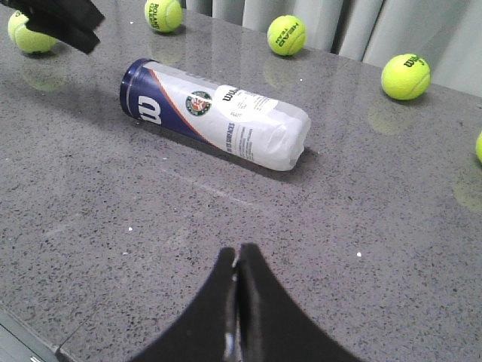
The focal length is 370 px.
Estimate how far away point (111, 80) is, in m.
0.55
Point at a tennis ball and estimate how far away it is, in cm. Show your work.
Position in the image: (163, 14)
Endpoints: (144, 16), (181, 16)
Span in pixels = 181 - 144 = 37 px
True span: about 6.6 cm
Depth = focal length * true span / span in pixels = 370 * 6.6 / 37 = 66.0 cm
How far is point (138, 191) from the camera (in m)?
0.38
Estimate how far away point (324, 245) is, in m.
0.35
